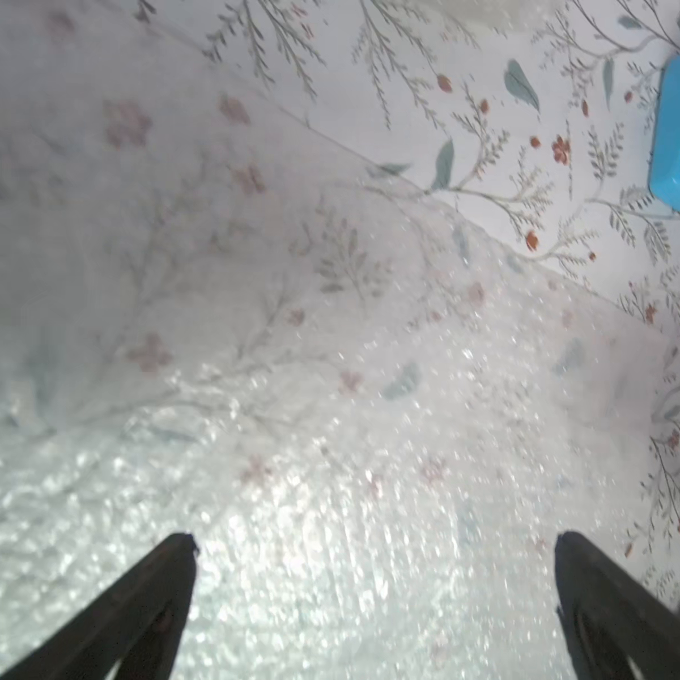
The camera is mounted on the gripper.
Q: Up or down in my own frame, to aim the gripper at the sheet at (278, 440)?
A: down
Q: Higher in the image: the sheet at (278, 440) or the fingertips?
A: the sheet at (278, 440)
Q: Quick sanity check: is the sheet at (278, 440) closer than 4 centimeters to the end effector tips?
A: no
